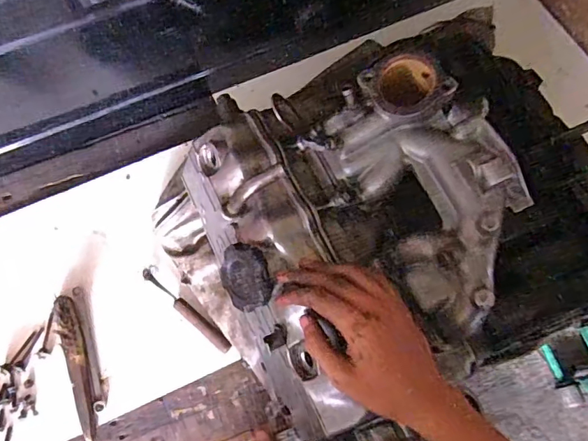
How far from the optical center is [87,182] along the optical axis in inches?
30.89

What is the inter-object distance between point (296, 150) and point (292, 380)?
0.724ft

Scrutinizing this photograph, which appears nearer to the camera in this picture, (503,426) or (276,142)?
(276,142)

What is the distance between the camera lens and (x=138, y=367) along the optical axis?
680mm

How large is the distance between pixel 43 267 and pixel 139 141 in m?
0.26

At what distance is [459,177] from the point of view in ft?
1.48

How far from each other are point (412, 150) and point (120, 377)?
1.632ft

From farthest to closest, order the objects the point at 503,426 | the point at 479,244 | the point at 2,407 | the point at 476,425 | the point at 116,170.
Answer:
the point at 503,426, the point at 116,170, the point at 2,407, the point at 479,244, the point at 476,425

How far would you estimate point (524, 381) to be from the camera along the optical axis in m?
1.35

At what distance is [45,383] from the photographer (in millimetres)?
653

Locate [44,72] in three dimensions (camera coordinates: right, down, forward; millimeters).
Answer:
(-389, -230, 727)

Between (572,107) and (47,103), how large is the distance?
887 mm

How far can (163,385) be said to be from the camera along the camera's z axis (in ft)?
2.22

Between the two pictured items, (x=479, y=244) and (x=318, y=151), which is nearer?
(x=479, y=244)

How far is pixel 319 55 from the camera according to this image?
0.89m

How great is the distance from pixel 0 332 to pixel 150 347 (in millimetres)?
219

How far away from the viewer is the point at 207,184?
49.9cm

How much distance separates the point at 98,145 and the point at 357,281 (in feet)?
1.86

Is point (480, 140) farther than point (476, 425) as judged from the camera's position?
Yes

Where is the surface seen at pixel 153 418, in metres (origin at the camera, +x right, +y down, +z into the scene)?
(-0.197, 0.277, 0.666)

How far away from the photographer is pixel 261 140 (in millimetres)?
493

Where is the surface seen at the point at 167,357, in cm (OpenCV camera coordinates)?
(-18.5, 19.8, 69.1)

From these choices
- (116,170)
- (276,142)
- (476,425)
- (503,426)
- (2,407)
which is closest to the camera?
(476,425)
